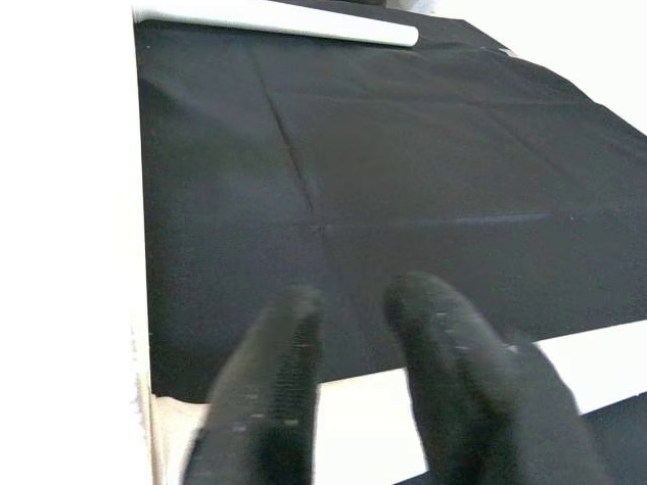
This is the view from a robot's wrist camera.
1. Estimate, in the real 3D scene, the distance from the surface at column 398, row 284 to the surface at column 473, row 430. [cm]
3.8 cm
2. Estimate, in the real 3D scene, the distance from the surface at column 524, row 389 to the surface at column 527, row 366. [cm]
0.5 cm
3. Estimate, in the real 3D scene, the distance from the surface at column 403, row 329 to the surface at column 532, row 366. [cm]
2.5 cm
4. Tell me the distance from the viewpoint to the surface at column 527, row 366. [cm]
6.4 cm
